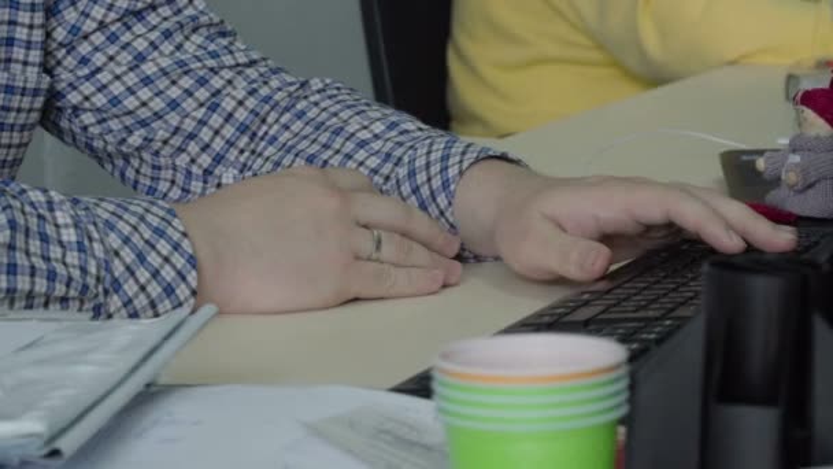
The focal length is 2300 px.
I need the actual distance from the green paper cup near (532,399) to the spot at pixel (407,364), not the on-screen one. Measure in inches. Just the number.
14.7
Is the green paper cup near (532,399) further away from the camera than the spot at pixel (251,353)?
No
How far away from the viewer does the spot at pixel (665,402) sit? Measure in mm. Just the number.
981
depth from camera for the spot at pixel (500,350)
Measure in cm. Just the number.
95.2
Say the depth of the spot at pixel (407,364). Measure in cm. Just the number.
128.7
